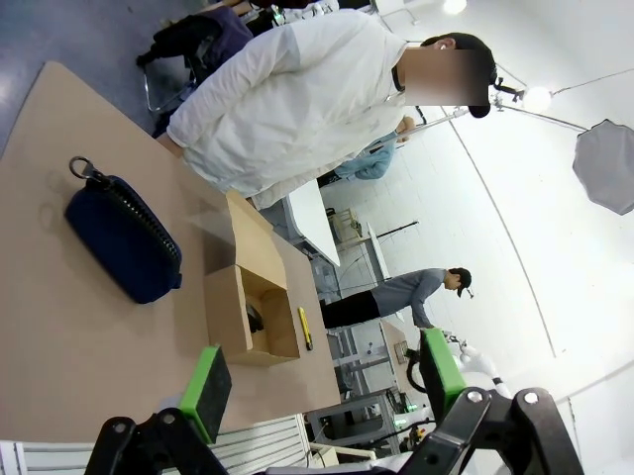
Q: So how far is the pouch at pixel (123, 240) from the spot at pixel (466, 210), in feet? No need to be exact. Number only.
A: 15
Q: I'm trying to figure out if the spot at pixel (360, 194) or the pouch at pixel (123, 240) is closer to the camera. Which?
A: pouch at pixel (123, 240)
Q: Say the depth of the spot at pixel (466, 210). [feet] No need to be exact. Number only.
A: 14
